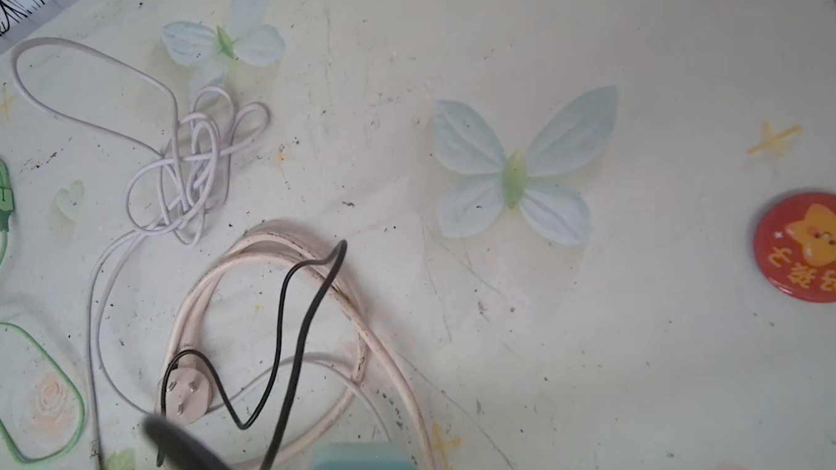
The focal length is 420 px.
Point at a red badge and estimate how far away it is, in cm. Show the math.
Location: (818, 238)
Edges: (819, 193), (819, 302)
Apparent span = 302 − 193 = 109 px
Actual span ≈ 4.9 cm
Distance = focal length × actual span ÷ apparent span = 420 × 4.9 ÷ 109 = 18.9 cm
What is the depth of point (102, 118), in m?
0.362
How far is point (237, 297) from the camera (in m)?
0.304
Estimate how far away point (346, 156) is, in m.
0.285
